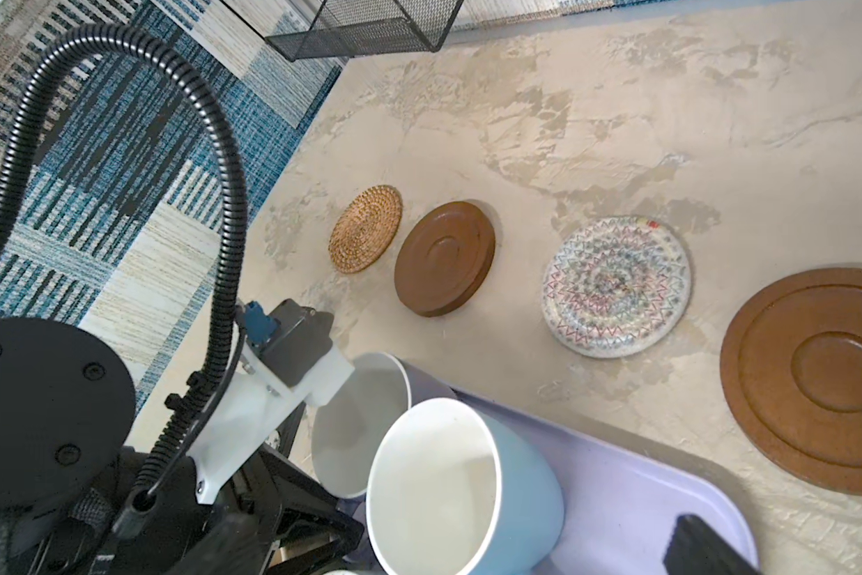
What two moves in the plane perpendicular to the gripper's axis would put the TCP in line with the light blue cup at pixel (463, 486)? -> Right: 3 mm; down: 132 mm.
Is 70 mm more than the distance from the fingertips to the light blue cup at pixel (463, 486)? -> No.
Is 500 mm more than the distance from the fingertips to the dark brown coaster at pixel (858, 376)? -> Yes.
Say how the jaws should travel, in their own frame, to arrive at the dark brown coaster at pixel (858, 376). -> Right: 204 mm; down: 62 mm; forward: 129 mm.
